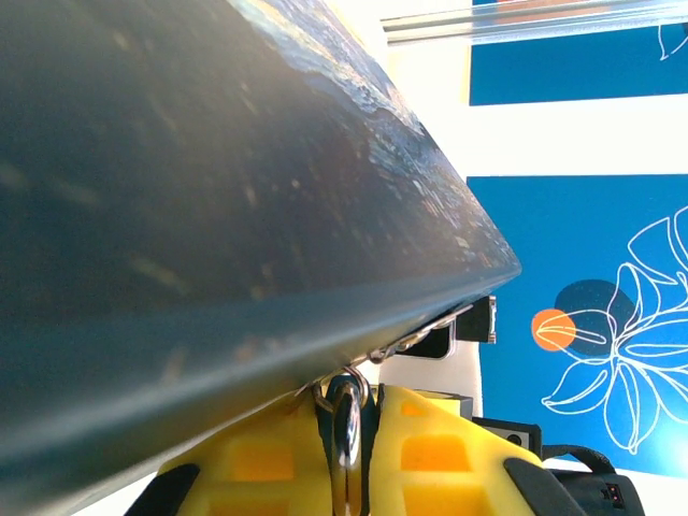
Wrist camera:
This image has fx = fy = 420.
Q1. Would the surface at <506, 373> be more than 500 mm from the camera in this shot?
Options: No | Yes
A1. Yes

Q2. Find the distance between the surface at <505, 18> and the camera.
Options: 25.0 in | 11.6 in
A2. 25.0 in

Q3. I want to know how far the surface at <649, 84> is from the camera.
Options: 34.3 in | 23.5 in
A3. 23.5 in

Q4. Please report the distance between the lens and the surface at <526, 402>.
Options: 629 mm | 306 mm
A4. 629 mm

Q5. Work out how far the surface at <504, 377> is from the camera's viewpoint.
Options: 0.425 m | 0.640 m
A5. 0.640 m

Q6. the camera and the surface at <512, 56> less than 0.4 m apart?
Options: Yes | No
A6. No

